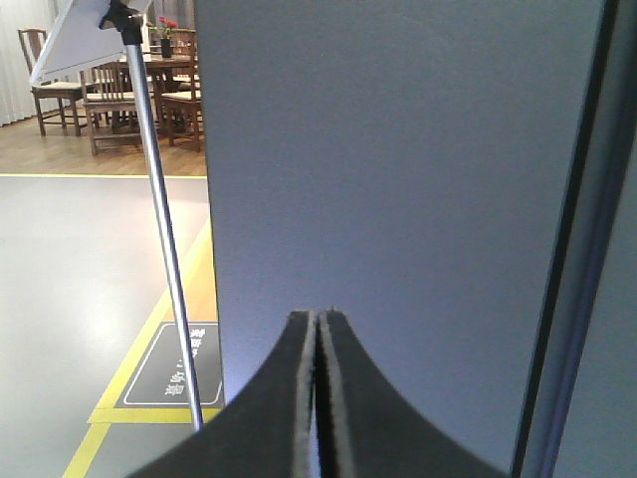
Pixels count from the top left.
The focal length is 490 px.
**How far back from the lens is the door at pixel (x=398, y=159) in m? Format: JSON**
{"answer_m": 0.511}

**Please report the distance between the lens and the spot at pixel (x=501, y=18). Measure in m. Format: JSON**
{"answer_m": 0.449}

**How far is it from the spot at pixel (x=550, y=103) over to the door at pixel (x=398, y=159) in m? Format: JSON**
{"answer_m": 0.152}

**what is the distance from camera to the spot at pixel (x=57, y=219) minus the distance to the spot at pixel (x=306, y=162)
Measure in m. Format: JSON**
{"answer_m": 2.319}

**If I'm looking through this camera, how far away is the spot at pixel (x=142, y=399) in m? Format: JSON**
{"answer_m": 1.492}

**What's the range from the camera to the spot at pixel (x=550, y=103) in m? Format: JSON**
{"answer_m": 0.479}

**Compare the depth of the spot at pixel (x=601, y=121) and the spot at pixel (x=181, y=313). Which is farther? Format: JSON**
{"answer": "spot at pixel (x=181, y=313)"}

